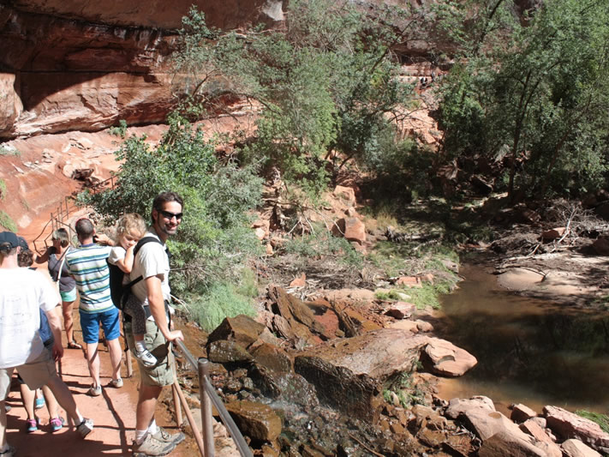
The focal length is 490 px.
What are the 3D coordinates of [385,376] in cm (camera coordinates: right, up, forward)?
(130, -237, 784)

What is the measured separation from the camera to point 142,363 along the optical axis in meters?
3.39

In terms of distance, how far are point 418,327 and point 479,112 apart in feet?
40.2

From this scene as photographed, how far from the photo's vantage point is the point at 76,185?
15.4m

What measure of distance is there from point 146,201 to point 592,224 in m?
14.9

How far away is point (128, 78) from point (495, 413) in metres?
15.9

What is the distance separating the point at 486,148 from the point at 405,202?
175 inches

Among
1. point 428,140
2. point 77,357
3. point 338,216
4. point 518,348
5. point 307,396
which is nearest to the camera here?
point 77,357

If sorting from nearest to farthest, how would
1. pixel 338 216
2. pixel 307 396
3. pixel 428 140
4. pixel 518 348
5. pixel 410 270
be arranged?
pixel 307 396 → pixel 518 348 → pixel 410 270 → pixel 338 216 → pixel 428 140

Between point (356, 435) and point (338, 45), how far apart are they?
16.3 metres

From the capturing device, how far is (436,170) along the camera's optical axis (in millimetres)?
21811

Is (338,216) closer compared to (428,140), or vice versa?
(338,216)

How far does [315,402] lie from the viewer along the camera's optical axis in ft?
23.0

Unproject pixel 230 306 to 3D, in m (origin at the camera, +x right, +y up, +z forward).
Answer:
(-1.41, -1.49, 9.35)

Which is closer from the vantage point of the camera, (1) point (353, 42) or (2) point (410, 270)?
(2) point (410, 270)

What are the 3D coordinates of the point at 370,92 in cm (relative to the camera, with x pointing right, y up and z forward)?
(254, 525, 1892)

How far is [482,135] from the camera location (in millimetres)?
20436

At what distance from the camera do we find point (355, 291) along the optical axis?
1287 centimetres

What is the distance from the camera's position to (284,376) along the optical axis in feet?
23.2

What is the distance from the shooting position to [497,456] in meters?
6.31

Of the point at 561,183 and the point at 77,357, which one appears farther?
the point at 561,183

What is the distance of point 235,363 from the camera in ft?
23.1

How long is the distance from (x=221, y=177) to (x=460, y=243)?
1045 cm
